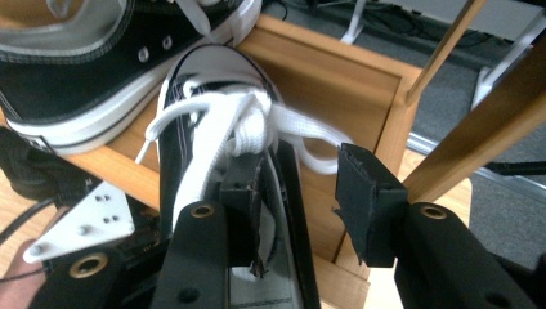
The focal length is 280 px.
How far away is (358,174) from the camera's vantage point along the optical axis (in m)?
0.084

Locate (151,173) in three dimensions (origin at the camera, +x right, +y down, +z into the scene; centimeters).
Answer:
(-8.2, 1.3, 18.9)

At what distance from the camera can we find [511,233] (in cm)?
103.2

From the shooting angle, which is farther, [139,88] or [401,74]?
[401,74]

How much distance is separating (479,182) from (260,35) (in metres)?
1.244

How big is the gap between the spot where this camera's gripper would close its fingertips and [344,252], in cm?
8.3

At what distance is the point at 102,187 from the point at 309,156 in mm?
181

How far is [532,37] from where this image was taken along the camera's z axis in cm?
122.9

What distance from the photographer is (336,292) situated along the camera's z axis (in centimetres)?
15.4

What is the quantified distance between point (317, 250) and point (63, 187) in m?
0.257

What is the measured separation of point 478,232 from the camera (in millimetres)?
1028

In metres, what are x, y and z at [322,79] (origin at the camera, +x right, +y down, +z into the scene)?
(0.046, -0.069, 0.257)

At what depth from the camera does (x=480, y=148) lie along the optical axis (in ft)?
0.270

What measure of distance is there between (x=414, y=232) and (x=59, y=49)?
0.212 metres

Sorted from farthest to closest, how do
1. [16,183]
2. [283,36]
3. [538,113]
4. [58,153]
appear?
[16,183]
[283,36]
[58,153]
[538,113]

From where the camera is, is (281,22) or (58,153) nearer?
(58,153)

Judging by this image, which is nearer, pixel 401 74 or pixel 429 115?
pixel 401 74

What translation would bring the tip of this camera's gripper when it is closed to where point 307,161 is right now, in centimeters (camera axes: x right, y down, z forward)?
(1.6, -0.1, 9.0)

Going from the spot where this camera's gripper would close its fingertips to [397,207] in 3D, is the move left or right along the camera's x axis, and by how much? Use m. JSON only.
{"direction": "right", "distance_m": 0.024}

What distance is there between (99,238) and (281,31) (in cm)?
24.9

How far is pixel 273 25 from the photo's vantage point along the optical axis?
0.962 feet

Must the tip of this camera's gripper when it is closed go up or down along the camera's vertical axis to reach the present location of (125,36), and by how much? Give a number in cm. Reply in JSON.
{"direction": "up", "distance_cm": 8.2}

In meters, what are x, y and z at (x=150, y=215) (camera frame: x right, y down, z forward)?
(-0.111, 0.056, 0.253)

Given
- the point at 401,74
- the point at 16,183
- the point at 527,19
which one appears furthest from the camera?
the point at 527,19

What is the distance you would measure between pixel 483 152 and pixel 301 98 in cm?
17.1

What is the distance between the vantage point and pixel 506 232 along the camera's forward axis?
103.3cm

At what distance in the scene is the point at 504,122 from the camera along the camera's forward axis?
0.076m
